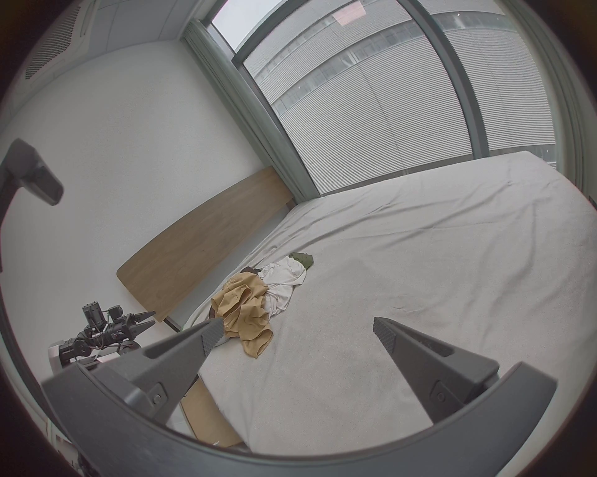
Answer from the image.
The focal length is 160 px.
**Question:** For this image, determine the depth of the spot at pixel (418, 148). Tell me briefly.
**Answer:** Approximately 865 mm.

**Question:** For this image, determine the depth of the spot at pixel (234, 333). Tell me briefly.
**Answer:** Approximately 490 mm.

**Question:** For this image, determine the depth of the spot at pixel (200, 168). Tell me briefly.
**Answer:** Approximately 1051 mm.

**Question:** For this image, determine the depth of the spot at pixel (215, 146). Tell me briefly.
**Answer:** Approximately 1148 mm.

